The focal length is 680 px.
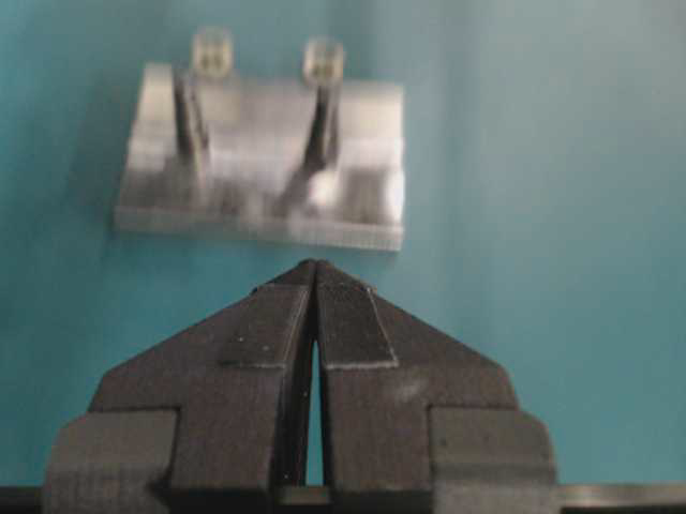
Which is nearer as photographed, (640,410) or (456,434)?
(456,434)

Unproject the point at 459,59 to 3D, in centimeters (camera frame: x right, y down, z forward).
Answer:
(8.4, -12.7, 44.6)

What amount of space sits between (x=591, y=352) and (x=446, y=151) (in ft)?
0.467

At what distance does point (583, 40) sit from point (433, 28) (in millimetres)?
103

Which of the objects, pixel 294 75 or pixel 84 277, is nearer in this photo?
pixel 84 277

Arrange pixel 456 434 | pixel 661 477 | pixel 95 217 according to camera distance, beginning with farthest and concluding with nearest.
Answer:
pixel 95 217 > pixel 661 477 > pixel 456 434

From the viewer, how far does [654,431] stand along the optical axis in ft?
1.098

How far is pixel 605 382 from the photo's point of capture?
0.345 metres

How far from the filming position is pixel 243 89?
1.306 feet

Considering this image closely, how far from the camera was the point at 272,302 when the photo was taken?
116 mm

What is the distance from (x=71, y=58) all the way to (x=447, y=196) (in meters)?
0.247

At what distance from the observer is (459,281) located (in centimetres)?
36.7

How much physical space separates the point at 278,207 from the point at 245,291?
1.86 inches

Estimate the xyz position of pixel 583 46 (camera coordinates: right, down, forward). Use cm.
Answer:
(17.1, -14.0, 46.0)

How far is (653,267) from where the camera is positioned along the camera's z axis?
0.380 metres

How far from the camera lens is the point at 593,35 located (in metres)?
0.466

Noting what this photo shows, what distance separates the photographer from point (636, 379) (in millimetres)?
347

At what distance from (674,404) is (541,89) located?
20.9 cm

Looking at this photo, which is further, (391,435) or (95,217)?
(95,217)

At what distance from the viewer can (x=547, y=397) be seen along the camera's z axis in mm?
338

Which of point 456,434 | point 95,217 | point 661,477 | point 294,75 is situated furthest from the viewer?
point 294,75

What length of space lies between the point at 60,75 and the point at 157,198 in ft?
0.412

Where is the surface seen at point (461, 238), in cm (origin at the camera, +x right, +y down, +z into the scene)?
(7.3, -0.8, 38.0)
